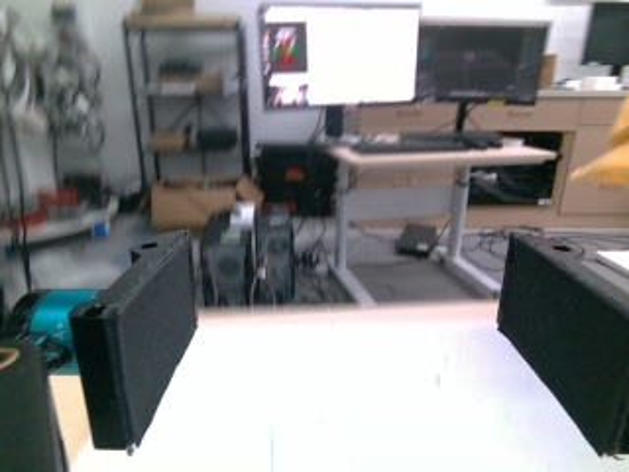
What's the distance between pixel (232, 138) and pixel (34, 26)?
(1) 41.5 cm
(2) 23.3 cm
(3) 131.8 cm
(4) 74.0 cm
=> 3
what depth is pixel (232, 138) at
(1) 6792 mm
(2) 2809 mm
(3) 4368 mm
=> 2
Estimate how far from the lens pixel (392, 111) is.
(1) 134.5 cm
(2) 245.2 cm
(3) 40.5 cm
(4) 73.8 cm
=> 2
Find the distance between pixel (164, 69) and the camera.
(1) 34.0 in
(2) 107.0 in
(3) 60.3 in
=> 2
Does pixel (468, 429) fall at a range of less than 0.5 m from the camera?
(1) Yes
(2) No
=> 1
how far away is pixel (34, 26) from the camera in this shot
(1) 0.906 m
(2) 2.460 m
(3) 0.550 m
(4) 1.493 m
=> 2
